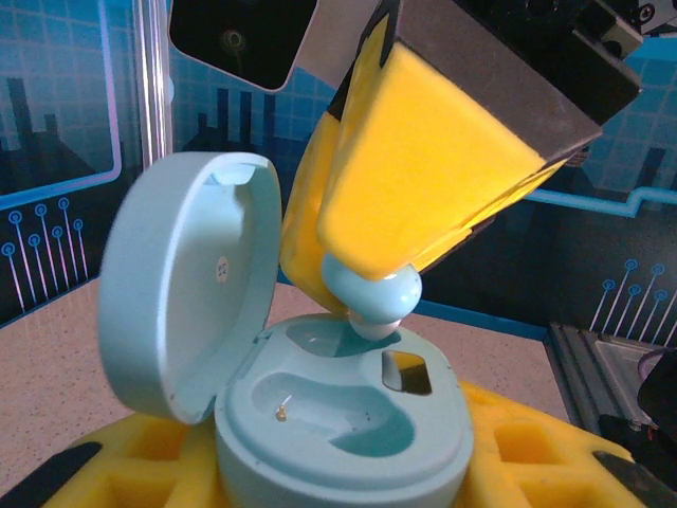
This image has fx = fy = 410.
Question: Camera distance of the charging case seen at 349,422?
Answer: 6.5 centimeters

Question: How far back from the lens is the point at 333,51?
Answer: 14.1 centimeters

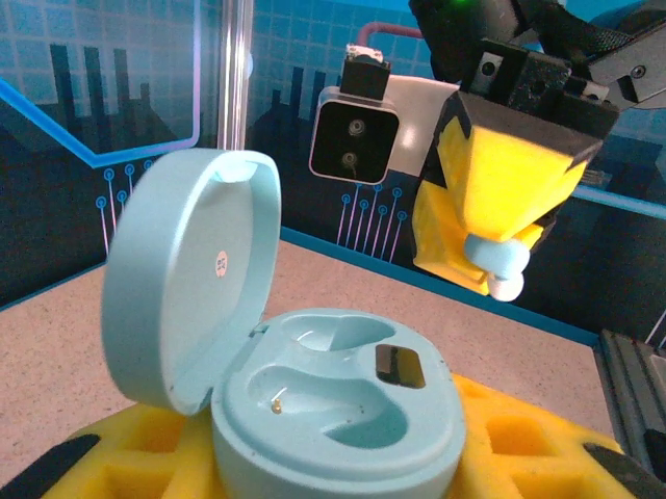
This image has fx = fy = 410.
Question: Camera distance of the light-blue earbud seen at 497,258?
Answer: 13.2 centimeters

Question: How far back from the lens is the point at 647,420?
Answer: 47.9 centimeters

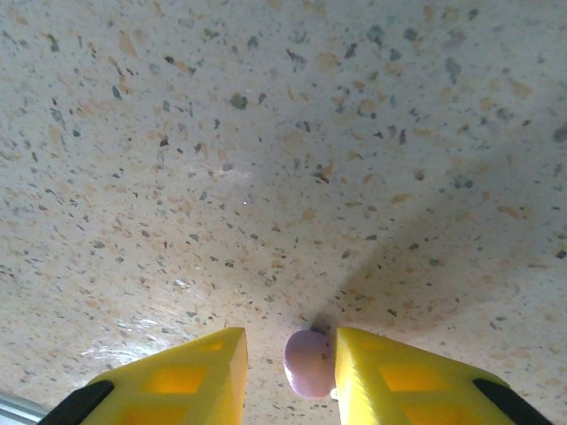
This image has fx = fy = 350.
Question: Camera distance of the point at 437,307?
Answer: 9.0 centimeters

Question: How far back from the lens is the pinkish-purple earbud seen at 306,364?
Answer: 9.8 centimeters

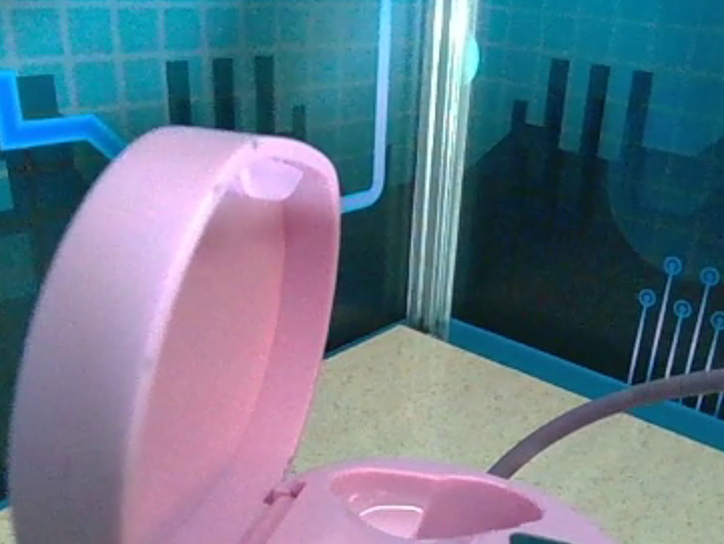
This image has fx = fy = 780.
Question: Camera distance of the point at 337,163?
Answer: 77.5 centimeters

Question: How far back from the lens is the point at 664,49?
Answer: 68.0 centimeters

